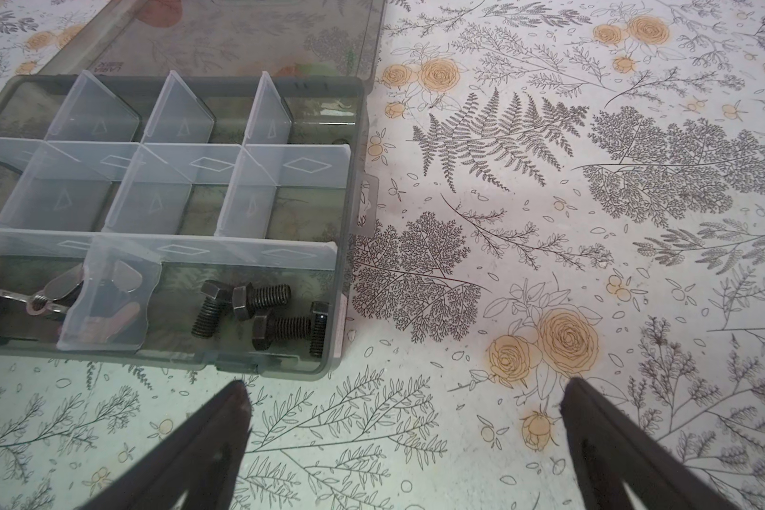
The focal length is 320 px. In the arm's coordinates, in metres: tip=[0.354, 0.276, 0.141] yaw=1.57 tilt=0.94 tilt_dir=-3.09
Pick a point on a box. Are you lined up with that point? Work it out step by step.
Box: pixel (345, 284)
Spot straight below the gripper: (416, 394)
Gap right in the image ~ -0.042 m
Gap up in the image ~ 0.058 m
Image right, in the arm's axes = (cos(yaw), sin(yaw)) = (cos(1.57), sin(1.57)) = (0.001, 1.000)
Image up, in the arm's axes = (-sin(yaw), cos(yaw)) = (-1.000, 0.001)
Move = gap right * image right + gap up * image up = -0.042 * (0.001, 1.000) + 0.058 * (-1.000, 0.001) = (-0.058, -0.042) m
Goal = tip + move = (0.354, 0.276) + (-0.058, -0.042) = (0.296, 0.234) m
Length of the move = sqrt((-0.058)**2 + (-0.042)**2) = 0.072 m
Lined up (within 0.02 m)? 0.072 >= 0.02, so no
